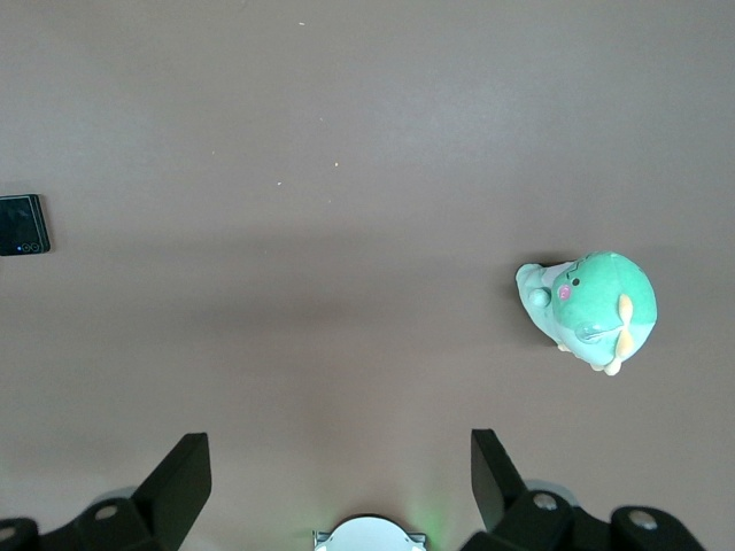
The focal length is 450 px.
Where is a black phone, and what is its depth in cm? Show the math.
Position in the image: (24, 235)
Edges: (21, 196), (25, 254)
Span in pixels = sqrt((25 - 21)^2 + (254 - 196)^2) = 58 px
Physical span: about 8.3 cm
Distance from the camera = focal length * physical span / span in pixels = 450 * 8.3 / 58 = 64.4 cm
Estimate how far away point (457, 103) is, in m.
0.573
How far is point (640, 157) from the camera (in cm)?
57.6
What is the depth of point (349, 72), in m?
0.570
